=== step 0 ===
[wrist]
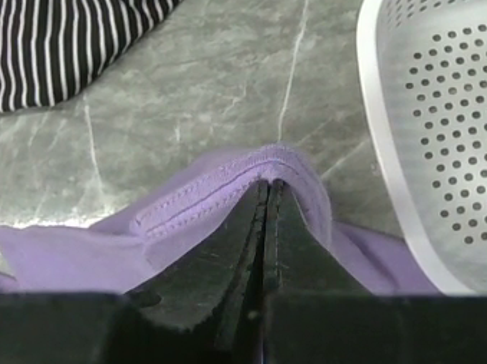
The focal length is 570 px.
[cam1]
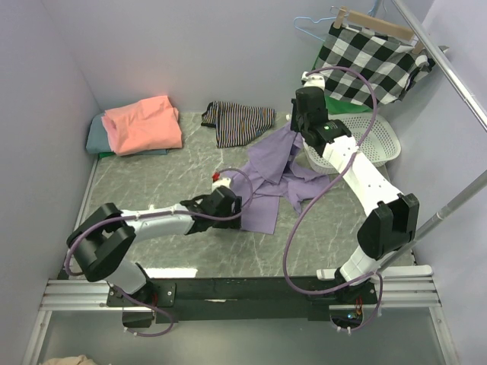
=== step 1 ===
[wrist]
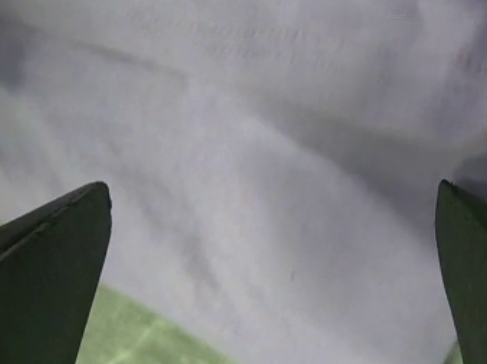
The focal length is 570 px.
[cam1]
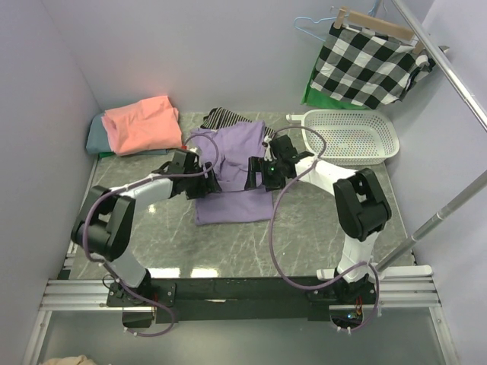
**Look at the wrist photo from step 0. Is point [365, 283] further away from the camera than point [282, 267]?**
yes

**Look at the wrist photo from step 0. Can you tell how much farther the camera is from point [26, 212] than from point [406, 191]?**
approximately 11.1 centimeters

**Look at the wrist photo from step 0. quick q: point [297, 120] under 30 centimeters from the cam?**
no

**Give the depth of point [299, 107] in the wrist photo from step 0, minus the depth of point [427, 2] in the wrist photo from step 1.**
28.7 centimeters

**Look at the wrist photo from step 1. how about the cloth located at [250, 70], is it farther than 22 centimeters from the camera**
no

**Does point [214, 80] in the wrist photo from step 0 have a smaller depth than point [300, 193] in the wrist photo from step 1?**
no

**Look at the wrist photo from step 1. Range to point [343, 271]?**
approximately 18.3 centimeters

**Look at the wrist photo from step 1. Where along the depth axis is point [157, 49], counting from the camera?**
approximately 17.5 centimeters

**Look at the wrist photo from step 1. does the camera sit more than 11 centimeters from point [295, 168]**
yes

